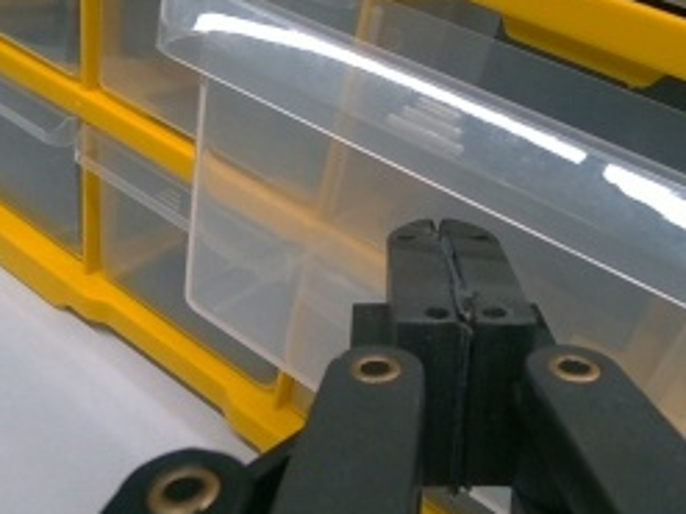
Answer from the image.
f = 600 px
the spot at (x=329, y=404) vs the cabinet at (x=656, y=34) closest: The spot at (x=329, y=404)
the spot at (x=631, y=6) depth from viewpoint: 13 cm
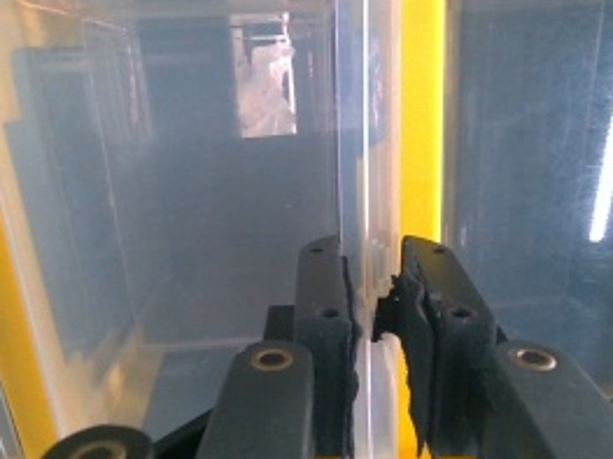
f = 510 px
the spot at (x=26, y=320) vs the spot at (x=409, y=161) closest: The spot at (x=409, y=161)
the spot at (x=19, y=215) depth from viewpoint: 11 cm
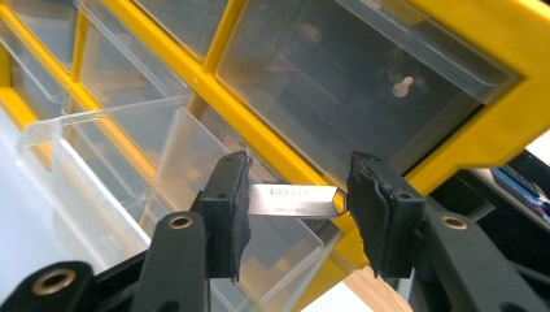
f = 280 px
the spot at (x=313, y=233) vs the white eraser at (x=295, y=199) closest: The white eraser at (x=295, y=199)
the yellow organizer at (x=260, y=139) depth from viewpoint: 15 cm
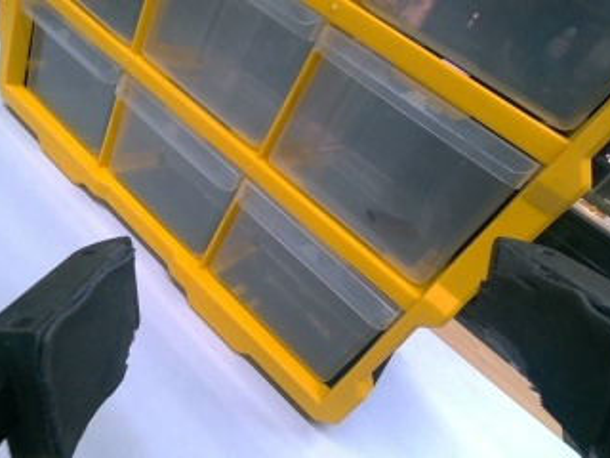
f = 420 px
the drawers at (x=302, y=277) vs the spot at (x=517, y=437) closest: The drawers at (x=302, y=277)
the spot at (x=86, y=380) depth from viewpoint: 7 cm
